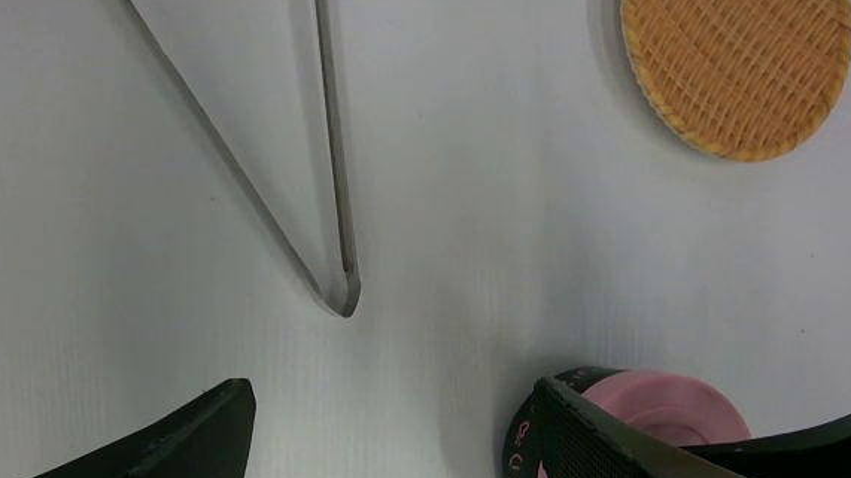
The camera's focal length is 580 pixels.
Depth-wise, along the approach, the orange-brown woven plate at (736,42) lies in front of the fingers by 30.1 centimeters.
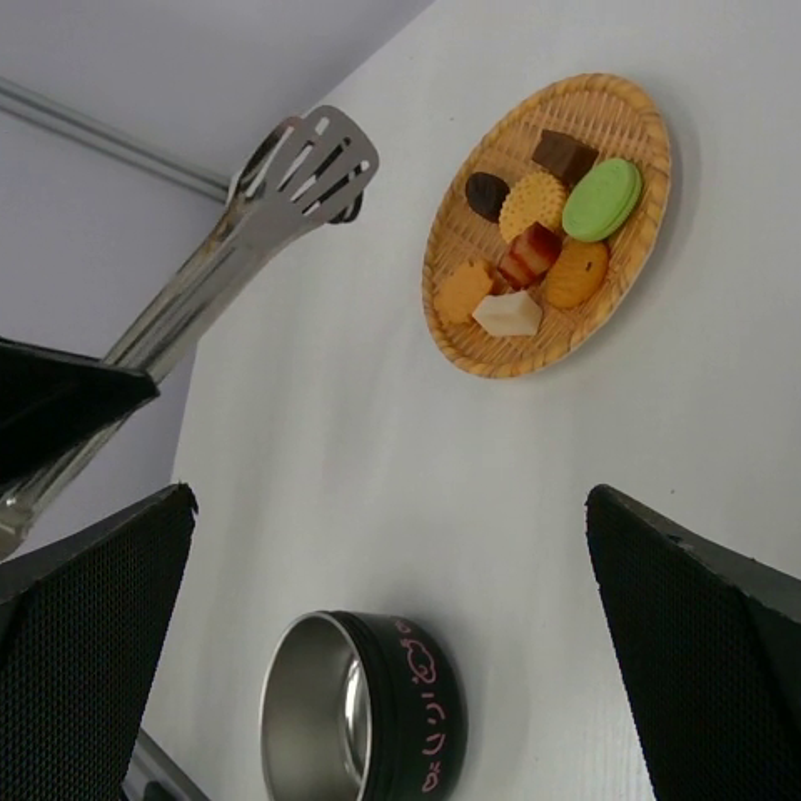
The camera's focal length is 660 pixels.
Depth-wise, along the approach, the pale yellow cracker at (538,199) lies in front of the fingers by 25.3 centimeters.
